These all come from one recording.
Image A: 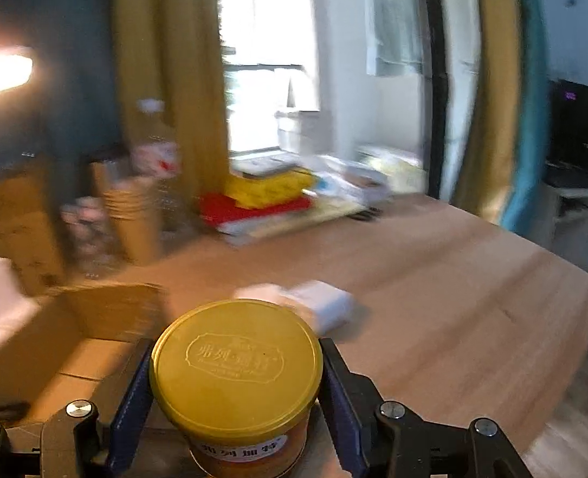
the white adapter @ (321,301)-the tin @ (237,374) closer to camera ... the tin
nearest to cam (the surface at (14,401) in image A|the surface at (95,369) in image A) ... the surface at (14,401) in image A
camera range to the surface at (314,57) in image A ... 2120 millimeters
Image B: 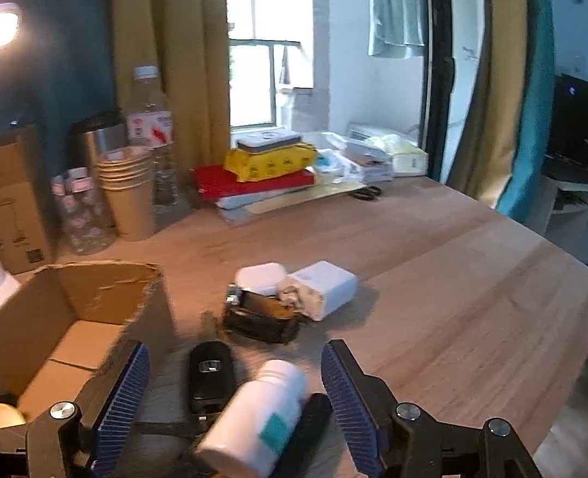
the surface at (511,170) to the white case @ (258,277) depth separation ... 583 millimeters
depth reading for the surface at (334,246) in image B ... 408 millimeters
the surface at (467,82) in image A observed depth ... 1622 millimeters
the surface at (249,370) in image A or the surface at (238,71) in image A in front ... the surface at (249,370) in image A
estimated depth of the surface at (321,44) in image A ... 2097 millimeters
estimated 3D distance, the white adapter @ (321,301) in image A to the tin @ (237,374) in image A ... 217 millimeters
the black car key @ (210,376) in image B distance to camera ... 216 millimeters
